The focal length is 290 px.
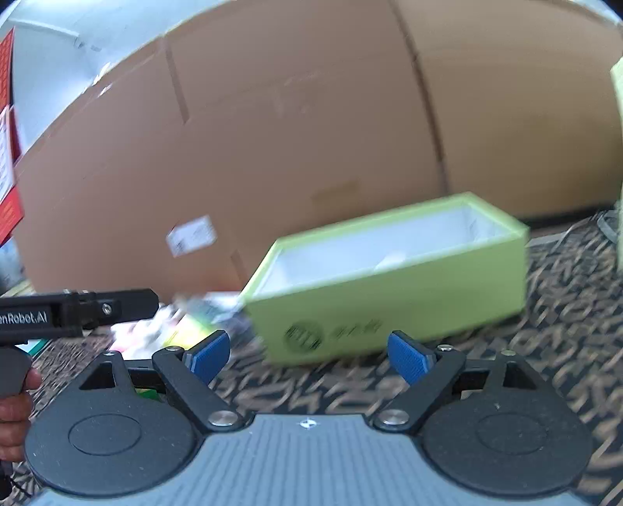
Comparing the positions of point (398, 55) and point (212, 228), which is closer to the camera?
point (398, 55)

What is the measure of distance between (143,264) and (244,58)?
38.0 centimetres

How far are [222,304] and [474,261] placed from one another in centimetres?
31.9

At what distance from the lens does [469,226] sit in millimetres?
359

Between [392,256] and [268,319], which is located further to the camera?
[392,256]

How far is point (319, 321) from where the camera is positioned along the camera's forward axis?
0.269m

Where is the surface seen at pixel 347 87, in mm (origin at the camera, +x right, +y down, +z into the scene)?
(55, -241, 341)

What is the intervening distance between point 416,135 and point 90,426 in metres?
0.434

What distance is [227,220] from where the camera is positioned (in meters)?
0.424

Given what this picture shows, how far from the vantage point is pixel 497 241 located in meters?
0.214

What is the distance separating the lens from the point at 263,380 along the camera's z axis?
0.927 feet

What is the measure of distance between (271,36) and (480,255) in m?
0.383

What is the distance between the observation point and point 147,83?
1.117 ft

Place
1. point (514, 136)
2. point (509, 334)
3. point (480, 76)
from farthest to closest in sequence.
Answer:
point (514, 136) > point (480, 76) > point (509, 334)

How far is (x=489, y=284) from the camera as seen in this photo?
0.232 metres

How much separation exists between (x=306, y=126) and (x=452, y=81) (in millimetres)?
227

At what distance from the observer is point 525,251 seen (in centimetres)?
21.3

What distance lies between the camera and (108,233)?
445mm

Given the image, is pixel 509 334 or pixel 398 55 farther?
pixel 398 55

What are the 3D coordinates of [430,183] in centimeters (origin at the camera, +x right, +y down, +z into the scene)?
(18.0, -11.9, 38.7)

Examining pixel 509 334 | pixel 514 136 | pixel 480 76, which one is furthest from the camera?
pixel 514 136

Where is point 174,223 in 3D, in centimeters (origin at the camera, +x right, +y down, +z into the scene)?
(-21.4, -6.5, 43.0)

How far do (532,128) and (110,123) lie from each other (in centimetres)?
69.8
